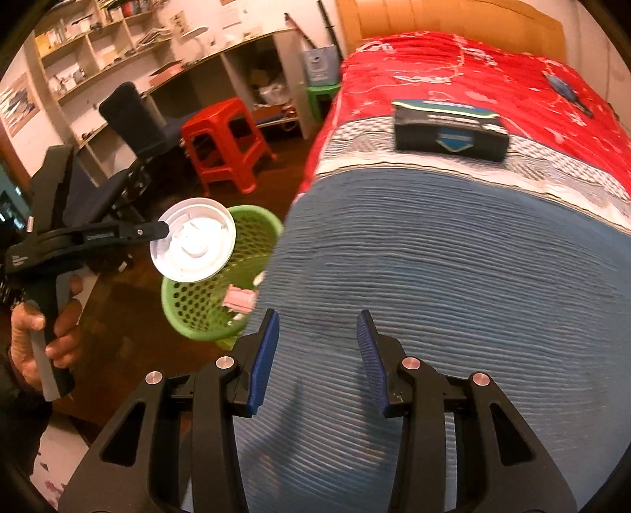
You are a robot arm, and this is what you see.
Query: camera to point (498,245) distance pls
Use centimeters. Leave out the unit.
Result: 17.7
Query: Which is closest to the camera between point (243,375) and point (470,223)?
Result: point (243,375)
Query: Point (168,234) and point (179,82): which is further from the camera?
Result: point (179,82)
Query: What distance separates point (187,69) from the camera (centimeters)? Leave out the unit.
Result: 107.7
